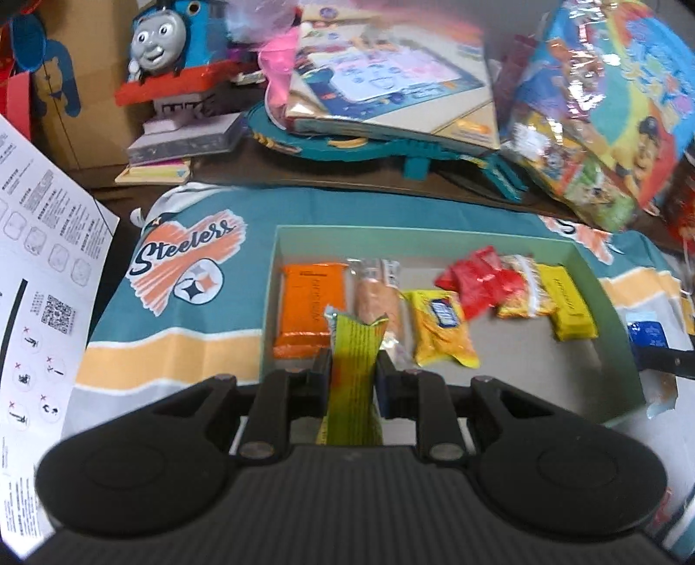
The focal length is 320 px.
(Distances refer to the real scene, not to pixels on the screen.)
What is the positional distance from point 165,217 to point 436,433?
454mm

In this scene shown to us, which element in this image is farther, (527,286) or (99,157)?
(99,157)

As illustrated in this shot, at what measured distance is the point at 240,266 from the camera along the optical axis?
34.8cm

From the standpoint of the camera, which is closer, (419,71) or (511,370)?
(511,370)

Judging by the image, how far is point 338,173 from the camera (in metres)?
0.477

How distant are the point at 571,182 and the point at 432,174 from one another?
0.846 ft

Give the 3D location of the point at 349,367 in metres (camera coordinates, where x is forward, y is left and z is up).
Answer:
(0.147, 0.001, -0.041)

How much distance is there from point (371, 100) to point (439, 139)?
11.3 centimetres

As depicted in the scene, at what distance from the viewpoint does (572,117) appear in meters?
0.398

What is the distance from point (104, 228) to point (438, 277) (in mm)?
528

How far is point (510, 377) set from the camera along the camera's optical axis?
11.27 inches

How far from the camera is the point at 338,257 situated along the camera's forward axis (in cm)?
34.4

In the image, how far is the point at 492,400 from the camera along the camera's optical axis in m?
0.081

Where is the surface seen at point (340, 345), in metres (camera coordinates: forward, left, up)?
(0.151, 0.005, -0.031)

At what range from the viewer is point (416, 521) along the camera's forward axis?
0.041 m

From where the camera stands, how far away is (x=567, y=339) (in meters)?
0.321

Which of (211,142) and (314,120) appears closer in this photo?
(314,120)

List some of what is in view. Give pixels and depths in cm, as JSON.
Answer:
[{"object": "yellow-green foil snack stick", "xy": [352, 347], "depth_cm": 15.0}, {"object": "shallow pale-green cardboard tray", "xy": [616, 312], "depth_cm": 28.5}]
